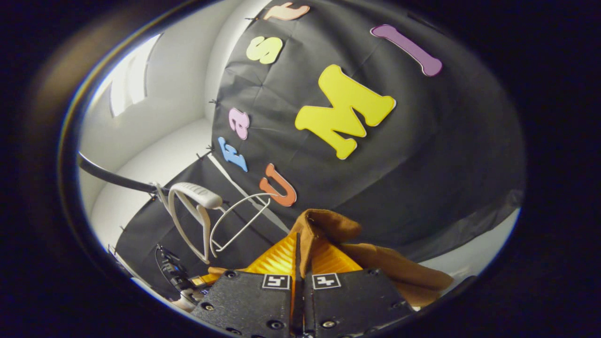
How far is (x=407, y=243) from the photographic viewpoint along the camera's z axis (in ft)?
1.961

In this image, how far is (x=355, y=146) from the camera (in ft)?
1.826

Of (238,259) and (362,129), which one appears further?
(238,259)

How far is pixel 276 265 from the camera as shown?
86 millimetres

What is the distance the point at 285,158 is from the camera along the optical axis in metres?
0.801

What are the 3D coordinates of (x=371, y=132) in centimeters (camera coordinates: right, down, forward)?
(25.6, -16.8, 49.6)

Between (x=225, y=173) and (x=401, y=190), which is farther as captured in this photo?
(x=225, y=173)

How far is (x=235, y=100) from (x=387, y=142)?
942 millimetres

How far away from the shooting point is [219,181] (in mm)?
1191

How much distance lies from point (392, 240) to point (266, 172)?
35.85 inches

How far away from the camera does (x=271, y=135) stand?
78.5cm

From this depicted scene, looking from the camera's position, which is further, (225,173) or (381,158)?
(225,173)

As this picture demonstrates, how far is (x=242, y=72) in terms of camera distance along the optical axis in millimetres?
670

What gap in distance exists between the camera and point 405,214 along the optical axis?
0.553m

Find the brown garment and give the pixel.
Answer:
[397,268]

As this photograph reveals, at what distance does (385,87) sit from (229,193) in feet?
4.308

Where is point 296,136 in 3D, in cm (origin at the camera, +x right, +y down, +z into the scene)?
(-2.7, -19.3, 69.4)

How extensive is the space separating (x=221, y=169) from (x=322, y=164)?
1.041 metres
